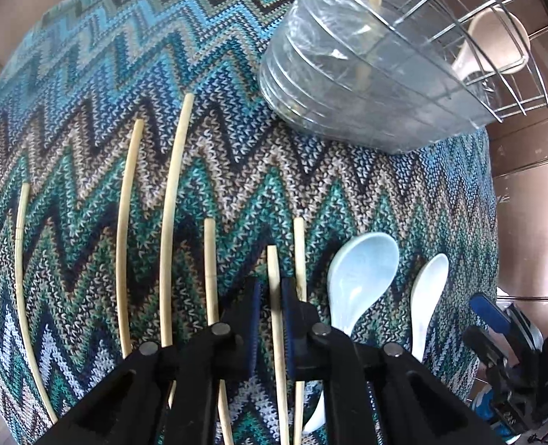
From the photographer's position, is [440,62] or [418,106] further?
[418,106]

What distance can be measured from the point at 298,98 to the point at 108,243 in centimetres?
13.1

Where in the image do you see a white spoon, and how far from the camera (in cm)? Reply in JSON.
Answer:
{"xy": [427, 293], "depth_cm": 16.6}

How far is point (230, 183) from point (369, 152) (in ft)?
0.357

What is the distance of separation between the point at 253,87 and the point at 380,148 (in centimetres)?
10.2

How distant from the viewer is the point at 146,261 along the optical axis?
0.370 feet

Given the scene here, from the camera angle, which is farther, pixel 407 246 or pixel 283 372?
pixel 407 246

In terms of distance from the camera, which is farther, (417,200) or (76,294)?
(417,200)

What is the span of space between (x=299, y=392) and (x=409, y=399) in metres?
0.105

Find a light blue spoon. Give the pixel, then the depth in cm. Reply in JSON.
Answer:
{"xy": [362, 270], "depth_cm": 14.1}

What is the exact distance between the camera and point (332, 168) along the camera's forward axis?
0.153 metres

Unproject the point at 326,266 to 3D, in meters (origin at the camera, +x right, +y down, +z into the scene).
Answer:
(0.033, 0.028, 0.145)

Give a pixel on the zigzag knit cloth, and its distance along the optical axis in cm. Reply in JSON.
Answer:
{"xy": [313, 193], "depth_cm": 14.7}

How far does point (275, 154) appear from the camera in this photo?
0.141 metres

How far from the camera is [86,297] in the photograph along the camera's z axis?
0.321ft

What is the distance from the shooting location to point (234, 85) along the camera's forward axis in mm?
138

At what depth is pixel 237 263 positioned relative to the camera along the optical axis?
0.128 meters

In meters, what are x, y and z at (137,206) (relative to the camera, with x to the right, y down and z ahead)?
(-0.075, -0.009, 0.114)

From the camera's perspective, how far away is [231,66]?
138 mm

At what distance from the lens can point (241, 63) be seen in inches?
5.56
